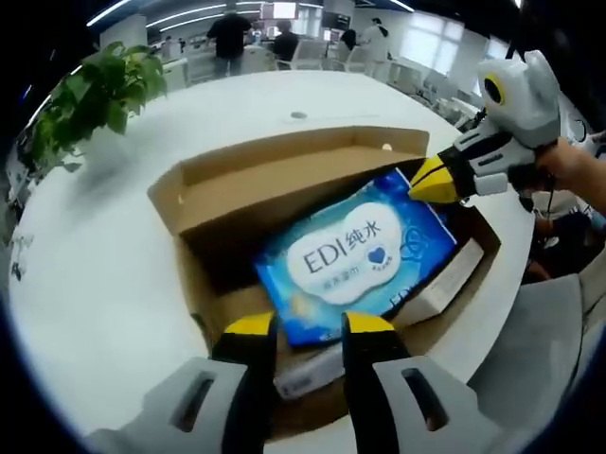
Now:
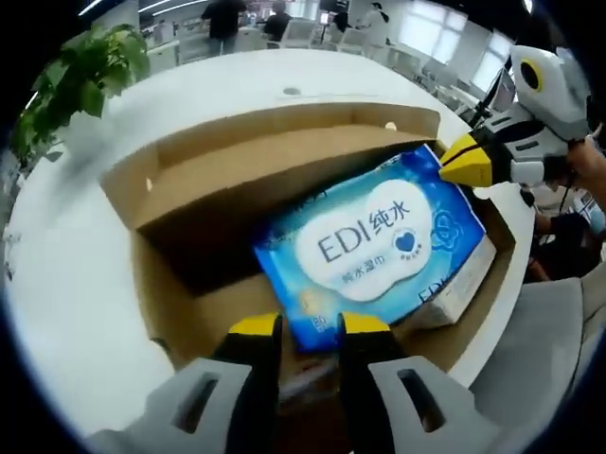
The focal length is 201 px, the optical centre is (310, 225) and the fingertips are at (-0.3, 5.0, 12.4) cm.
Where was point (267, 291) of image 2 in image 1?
[264, 297]
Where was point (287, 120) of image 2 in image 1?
[293, 145]
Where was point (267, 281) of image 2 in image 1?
[264, 289]
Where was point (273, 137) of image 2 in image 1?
[283, 161]
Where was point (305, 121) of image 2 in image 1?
[309, 146]
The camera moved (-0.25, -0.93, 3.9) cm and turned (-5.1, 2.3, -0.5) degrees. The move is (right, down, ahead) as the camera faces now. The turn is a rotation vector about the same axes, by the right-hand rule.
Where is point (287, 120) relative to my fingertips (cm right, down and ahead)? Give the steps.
Same point in image 1: (293, 145)
Lens distortion: small
Corrected for the turn = (293, 145) rotated by (5.1, -2.3, 0.5) degrees = (285, 123)
Disparity in y = 123 − 120 = 3 px, too small to triangulate
Estimated depth ≈ 24.4 cm
Right of the camera ≈ -3.1 cm
Down from the camera ≈ -14.2 cm
Offset = (right, down, depth) − fingertips = (-3.1, -14.2, 24.4) − (-0.3, 5.0, 12.4) = (-2.8, -19.2, 12.0) cm
Would the fingertips close on that exact spot? no
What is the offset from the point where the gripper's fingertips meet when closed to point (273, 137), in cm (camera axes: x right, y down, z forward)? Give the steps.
Same point in image 1: (283, 161)
Lens distortion: small
Corrected for the turn = (283, 161) rotated by (5.1, -2.3, 0.5) degrees = (274, 140)
Disparity in y = 140 − 137 = 3 px, too small to triangulate
Estimated depth ≈ 23.8 cm
Right of the camera ≈ -4.8 cm
Down from the camera ≈ -11.4 cm
Offset = (right, down, depth) − fingertips = (-4.8, -11.4, 23.8) − (-0.3, 5.0, 12.4) = (-4.5, -16.4, 11.4) cm
Would the fingertips close on that exact spot? no
